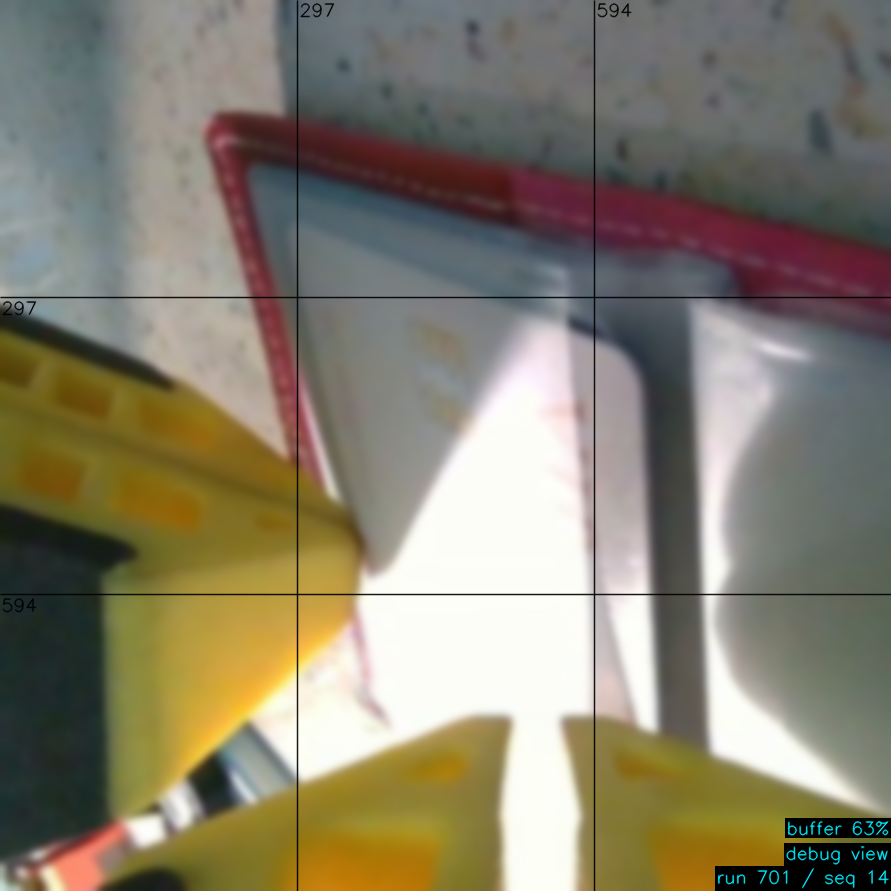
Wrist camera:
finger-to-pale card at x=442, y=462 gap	3.3 centimetres
